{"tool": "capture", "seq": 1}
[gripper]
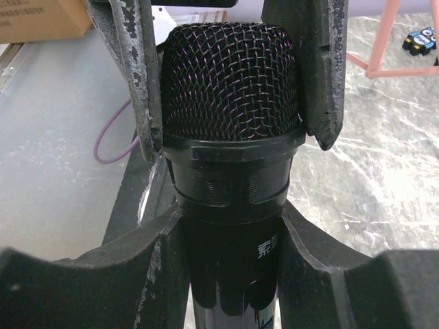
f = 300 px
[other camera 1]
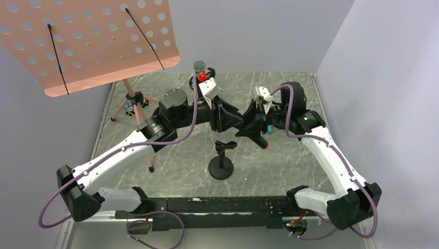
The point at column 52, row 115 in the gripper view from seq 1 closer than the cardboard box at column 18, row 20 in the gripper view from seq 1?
yes
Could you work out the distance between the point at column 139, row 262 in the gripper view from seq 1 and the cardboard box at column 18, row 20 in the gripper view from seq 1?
94.2 centimetres
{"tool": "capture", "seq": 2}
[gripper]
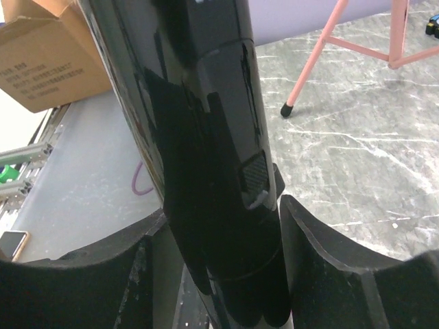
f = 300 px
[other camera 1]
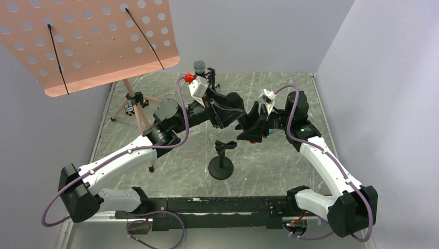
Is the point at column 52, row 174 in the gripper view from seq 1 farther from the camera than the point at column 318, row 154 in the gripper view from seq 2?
yes
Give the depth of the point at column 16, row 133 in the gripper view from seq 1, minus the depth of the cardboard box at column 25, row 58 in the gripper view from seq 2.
-17.0 centimetres
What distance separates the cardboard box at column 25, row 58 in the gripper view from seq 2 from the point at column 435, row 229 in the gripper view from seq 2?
98.7 centimetres
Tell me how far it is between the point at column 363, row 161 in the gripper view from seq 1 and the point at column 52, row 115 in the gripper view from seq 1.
63.5 centimetres
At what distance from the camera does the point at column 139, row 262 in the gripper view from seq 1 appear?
6.9 centimetres
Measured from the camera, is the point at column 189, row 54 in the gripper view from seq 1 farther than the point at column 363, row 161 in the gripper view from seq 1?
no
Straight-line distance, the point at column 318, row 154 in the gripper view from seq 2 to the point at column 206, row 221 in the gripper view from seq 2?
43.8 centimetres
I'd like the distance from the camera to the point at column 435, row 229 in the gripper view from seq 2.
35.1 centimetres
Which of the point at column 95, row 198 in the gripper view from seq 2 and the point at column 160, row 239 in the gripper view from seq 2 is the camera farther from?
the point at column 95, row 198 in the gripper view from seq 2
